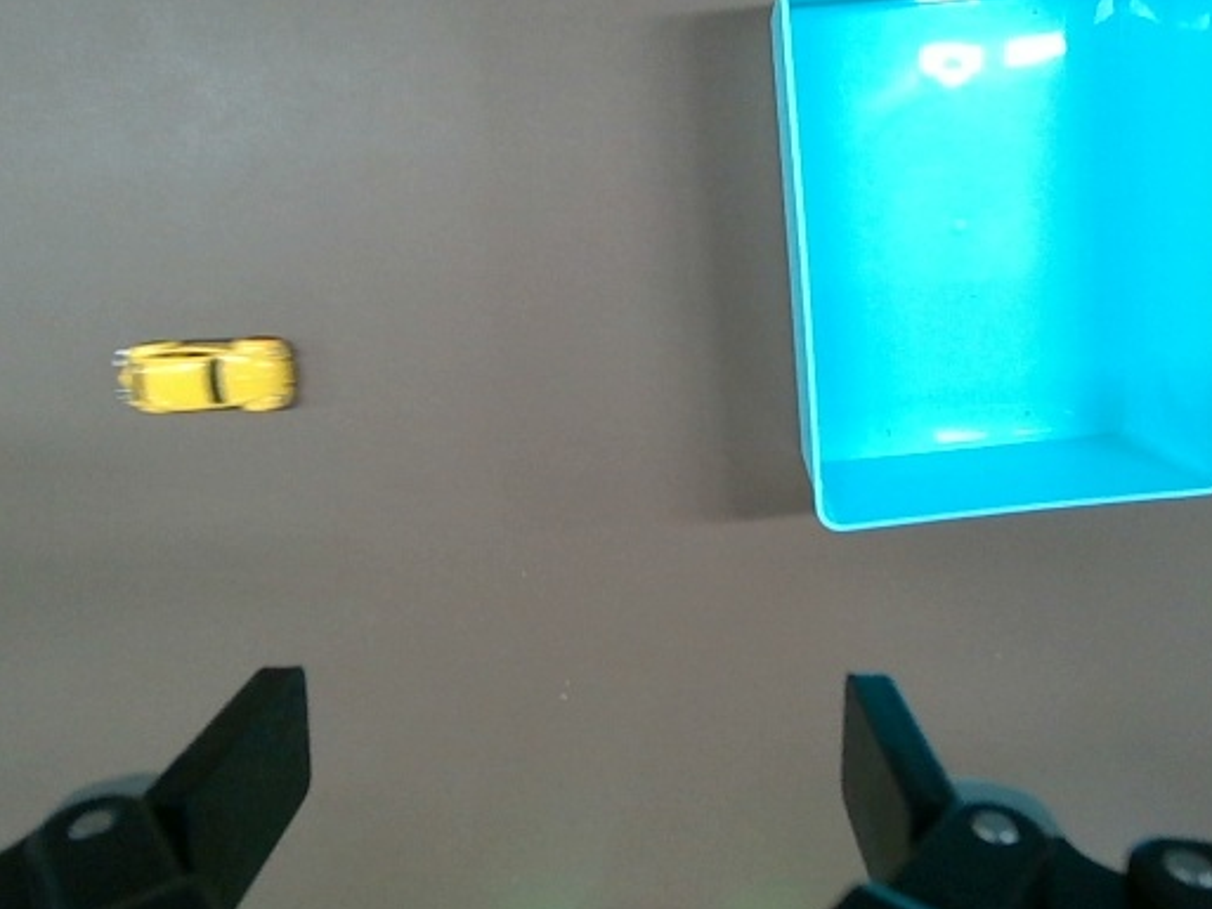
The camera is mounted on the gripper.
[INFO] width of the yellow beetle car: 5 cm
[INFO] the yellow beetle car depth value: 59 cm
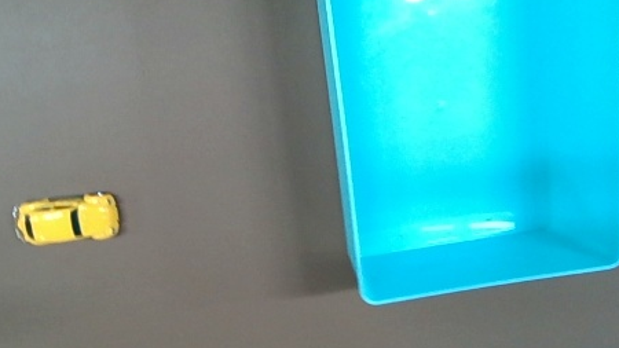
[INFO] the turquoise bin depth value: 53 cm
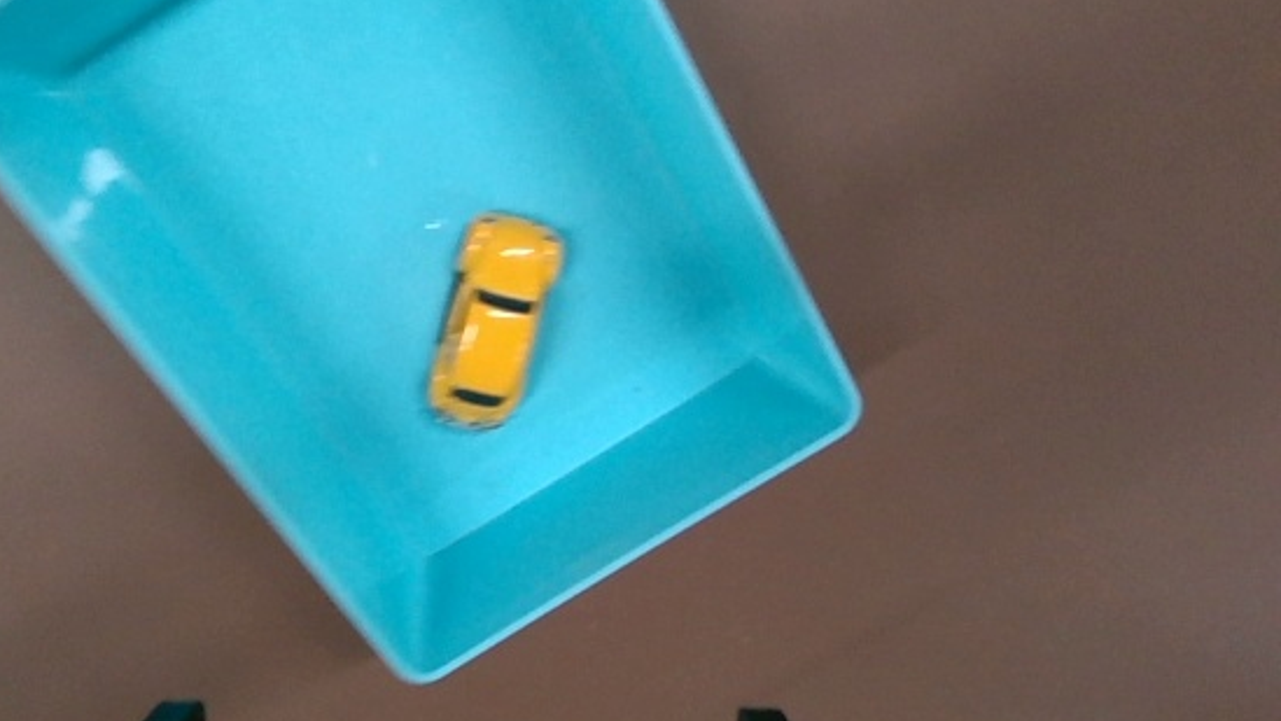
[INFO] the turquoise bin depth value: 42 cm
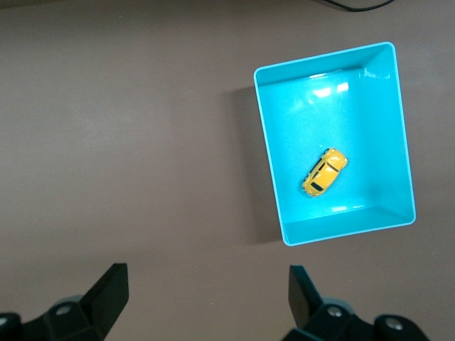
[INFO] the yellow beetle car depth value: 55 cm
